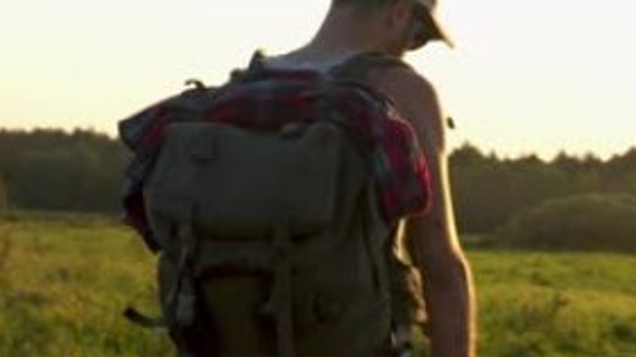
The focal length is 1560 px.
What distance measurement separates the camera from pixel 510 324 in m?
18.5

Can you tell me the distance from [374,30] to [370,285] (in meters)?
0.58

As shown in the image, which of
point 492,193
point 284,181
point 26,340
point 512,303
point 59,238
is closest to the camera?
point 284,181

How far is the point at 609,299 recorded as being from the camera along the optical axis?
949 inches

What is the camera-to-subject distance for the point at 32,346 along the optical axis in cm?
1374

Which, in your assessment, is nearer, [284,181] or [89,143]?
[284,181]

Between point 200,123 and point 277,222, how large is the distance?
30cm

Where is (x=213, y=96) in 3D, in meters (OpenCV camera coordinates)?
(-0.23, -0.18, 3.43)

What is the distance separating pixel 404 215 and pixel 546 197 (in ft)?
215

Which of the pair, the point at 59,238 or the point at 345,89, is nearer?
the point at 345,89

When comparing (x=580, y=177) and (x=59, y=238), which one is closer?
(x=59, y=238)

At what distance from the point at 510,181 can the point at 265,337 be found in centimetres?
6636

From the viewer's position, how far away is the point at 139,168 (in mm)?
3489

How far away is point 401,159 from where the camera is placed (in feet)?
10.6

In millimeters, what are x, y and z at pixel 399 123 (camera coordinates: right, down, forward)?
(170, -115, 3263)

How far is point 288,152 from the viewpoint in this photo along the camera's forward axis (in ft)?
10.5

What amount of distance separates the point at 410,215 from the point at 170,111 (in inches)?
23.3

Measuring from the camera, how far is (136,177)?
11.5ft

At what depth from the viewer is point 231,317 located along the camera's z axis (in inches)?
130

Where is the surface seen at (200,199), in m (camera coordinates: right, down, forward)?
(-0.24, 0.04, 3.25)

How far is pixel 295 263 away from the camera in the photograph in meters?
3.21

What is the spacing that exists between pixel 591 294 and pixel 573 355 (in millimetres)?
8118

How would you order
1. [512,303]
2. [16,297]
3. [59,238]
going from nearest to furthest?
1. [16,297]
2. [512,303]
3. [59,238]
